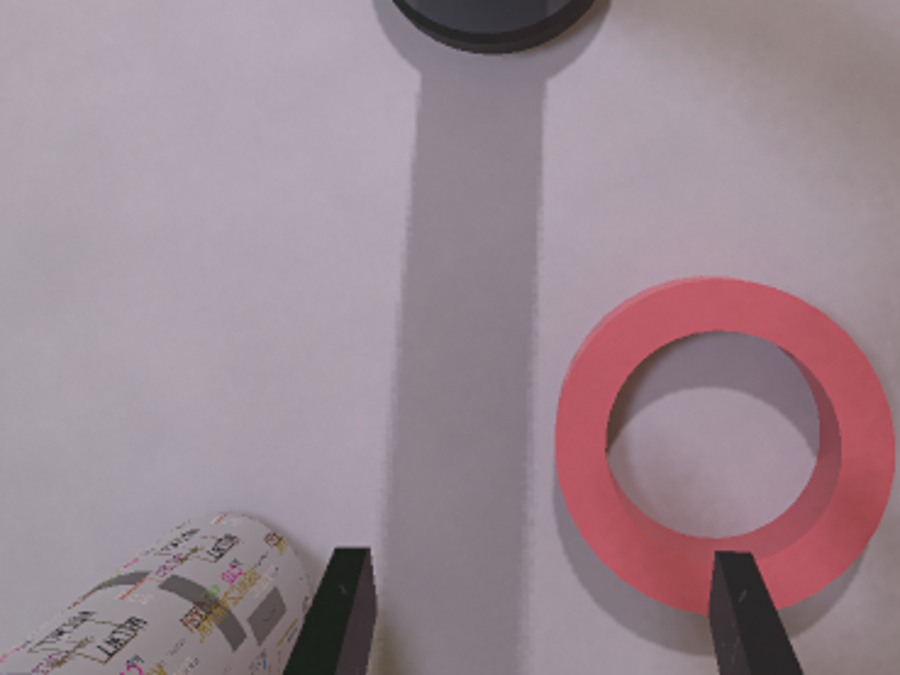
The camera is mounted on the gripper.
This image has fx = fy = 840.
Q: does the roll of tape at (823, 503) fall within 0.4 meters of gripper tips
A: yes
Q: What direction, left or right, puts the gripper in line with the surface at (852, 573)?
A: Hmm, right.
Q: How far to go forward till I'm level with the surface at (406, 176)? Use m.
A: 0.187 meters forward.
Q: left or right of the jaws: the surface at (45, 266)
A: For the surface at (45, 266), it's left.
